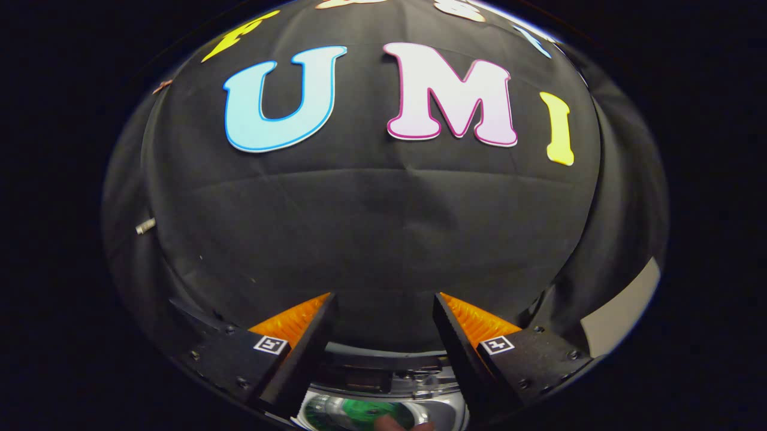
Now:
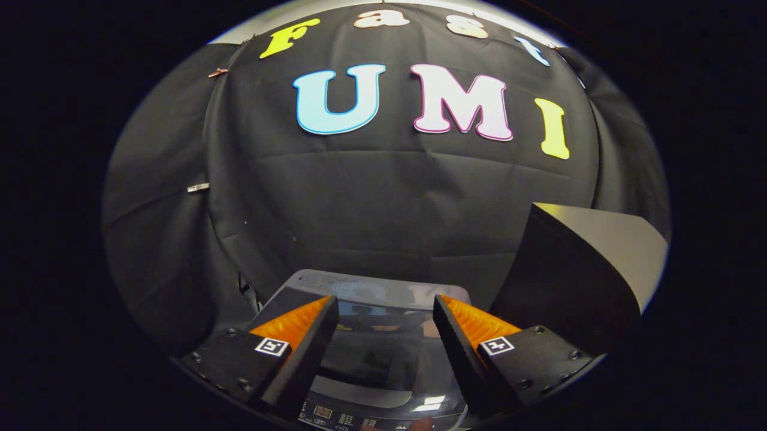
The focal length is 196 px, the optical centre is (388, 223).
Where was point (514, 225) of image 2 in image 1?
[510, 247]
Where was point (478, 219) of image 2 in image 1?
[471, 247]
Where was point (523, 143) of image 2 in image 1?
[527, 149]
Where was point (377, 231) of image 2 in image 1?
[348, 271]
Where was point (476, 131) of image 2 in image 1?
[474, 135]
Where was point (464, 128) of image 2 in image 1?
[458, 131]
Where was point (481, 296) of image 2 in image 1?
hidden
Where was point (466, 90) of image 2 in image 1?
[462, 77]
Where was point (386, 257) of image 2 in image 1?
[362, 296]
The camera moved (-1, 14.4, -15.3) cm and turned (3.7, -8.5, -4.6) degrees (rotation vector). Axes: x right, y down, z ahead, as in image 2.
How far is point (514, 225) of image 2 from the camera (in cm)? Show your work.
In image 1: (510, 247)
Lens distortion: too large to triangulate
Depth by eye ≈ 62.4 cm
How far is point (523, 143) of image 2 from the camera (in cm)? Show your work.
In image 1: (527, 149)
Lens distortion: too large to triangulate
Depth by eye ≈ 51.0 cm
